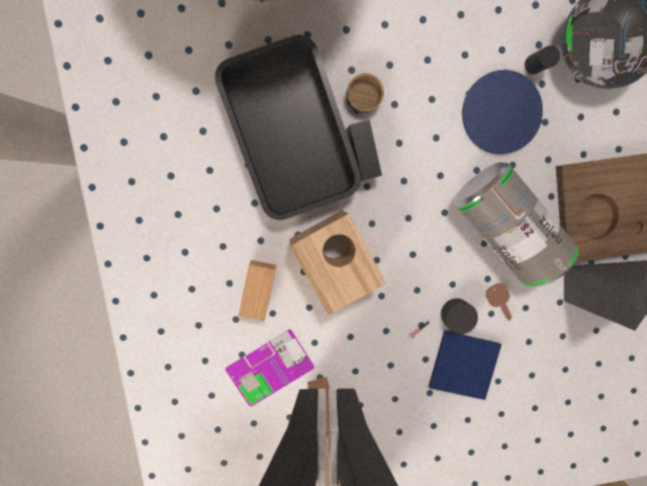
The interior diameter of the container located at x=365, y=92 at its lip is 3.3 centimetres.
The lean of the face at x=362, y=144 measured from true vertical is 90 deg.
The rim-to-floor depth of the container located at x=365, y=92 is 1.4 centimetres.
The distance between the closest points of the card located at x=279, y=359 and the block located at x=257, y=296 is 2.8 centimetres.
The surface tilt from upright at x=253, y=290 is 90 deg.
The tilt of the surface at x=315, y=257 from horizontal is 0 deg.
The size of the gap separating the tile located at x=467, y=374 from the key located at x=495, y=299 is 2.8 centimetres.
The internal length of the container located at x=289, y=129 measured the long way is 15.0 centimetres.
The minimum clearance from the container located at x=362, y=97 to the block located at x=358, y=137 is 1.0 centimetres.
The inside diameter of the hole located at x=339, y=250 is 3.2 centimetres.
